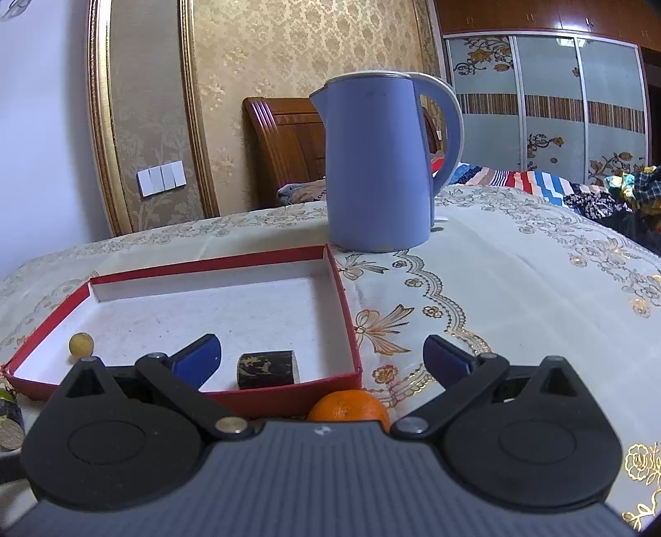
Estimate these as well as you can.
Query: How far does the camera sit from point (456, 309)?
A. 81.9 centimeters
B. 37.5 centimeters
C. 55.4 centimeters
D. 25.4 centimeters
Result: D
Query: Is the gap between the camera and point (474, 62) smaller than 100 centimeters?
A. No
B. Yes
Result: A
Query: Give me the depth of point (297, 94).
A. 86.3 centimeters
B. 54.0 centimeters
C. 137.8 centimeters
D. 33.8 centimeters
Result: C
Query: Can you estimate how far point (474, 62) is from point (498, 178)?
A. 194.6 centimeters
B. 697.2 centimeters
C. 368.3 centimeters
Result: A
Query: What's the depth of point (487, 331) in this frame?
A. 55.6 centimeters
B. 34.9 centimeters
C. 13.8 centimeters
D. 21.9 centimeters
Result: D
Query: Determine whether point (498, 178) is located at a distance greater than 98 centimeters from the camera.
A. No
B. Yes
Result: B
